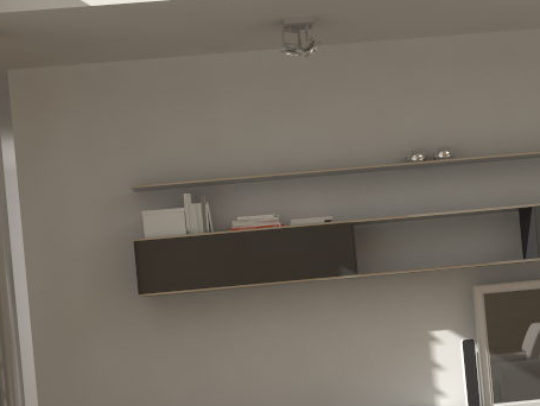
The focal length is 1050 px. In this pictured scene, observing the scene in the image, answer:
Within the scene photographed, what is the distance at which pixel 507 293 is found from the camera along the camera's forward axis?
5.96 m

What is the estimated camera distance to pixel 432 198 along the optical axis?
20.0 feet

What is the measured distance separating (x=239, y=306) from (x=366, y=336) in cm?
75

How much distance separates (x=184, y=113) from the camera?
20.0 ft

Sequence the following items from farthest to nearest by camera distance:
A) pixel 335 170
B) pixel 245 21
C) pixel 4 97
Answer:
pixel 4 97, pixel 335 170, pixel 245 21

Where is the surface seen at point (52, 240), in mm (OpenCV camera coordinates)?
(-1229, 215, 6020)

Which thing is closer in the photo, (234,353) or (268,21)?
(268,21)

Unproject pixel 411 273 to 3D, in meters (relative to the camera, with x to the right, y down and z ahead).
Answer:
(0.82, 0.41, 6.04)

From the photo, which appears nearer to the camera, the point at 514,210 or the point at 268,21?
the point at 268,21

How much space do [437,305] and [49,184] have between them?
7.62ft

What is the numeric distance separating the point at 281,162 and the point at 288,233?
524 mm

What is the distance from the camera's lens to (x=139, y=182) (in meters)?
6.06

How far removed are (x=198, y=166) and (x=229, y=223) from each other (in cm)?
37

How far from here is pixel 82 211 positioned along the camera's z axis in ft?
19.8

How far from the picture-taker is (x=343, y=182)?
6089 mm

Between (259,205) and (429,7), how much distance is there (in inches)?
57.2

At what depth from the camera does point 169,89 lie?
6120 millimetres

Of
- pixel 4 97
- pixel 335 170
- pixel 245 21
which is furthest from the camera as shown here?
pixel 4 97

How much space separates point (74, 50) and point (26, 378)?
4719 mm

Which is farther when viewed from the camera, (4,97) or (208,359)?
(4,97)

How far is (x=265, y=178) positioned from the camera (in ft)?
19.6

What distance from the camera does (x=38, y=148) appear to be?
6072mm

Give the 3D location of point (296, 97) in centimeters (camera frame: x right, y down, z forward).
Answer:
(15, -60, 613)
